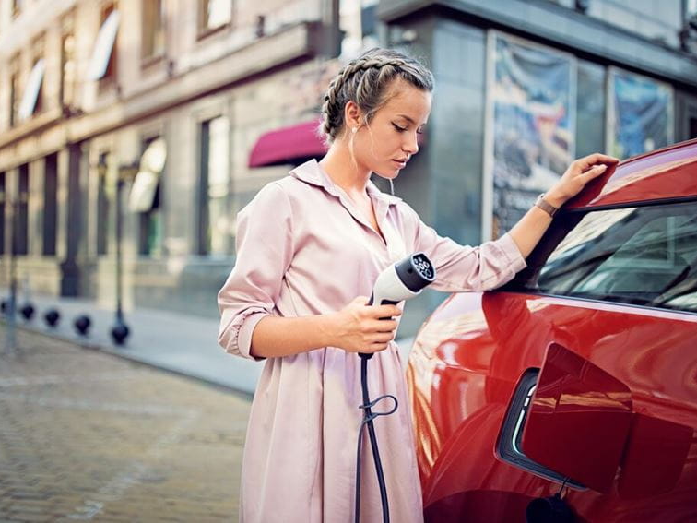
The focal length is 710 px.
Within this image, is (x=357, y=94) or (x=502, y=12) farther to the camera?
(x=502, y=12)

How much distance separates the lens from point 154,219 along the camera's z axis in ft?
61.9

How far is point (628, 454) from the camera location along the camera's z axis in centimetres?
142

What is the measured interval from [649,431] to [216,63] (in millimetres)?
15303

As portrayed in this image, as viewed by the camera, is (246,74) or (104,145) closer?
(246,74)

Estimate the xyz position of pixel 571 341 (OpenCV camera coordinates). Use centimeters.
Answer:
(53, 19, 169)

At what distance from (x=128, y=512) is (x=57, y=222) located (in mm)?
23625

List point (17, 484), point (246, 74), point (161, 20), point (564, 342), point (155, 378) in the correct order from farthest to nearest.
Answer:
point (161, 20)
point (246, 74)
point (155, 378)
point (17, 484)
point (564, 342)

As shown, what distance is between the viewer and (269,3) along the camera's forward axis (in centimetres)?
1414

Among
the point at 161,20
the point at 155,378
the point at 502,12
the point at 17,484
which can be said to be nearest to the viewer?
the point at 17,484

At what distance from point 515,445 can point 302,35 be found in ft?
39.4

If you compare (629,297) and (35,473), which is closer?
(629,297)

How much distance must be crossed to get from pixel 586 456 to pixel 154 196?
17.8 metres

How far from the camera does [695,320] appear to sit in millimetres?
1514

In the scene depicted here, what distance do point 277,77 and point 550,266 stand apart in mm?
12587

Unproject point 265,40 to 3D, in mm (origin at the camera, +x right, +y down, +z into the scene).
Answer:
(-1611, -4319, 13910)

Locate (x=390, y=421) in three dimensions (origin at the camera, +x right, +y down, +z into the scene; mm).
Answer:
(106, 404, 1807)

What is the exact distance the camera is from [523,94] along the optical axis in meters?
12.1

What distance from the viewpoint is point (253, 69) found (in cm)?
1427

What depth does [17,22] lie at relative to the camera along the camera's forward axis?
27.9 meters

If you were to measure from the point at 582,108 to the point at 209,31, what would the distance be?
8302mm

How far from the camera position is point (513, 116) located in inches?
475

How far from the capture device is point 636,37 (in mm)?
13621
